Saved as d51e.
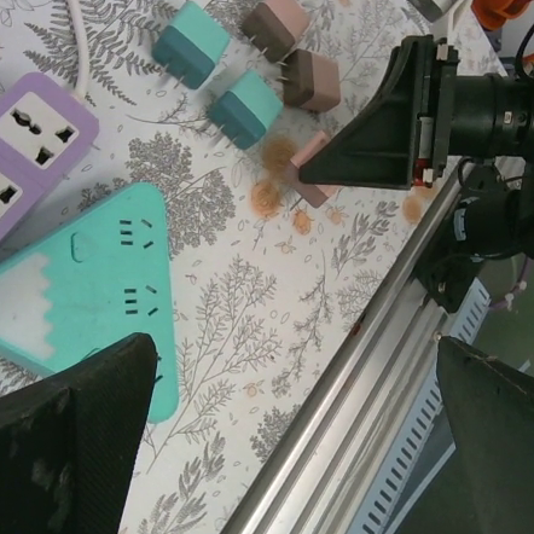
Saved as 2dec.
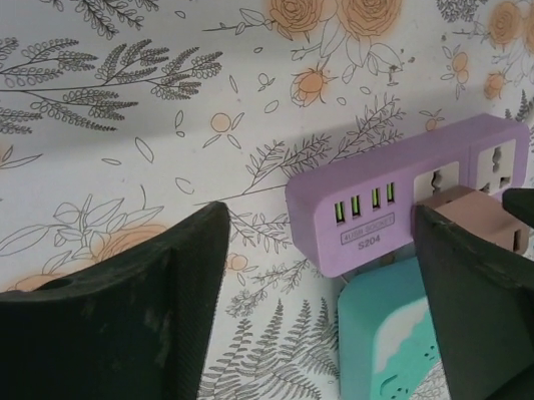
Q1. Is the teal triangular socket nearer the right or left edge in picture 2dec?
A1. Right.

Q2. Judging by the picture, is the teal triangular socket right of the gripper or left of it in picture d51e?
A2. Left.

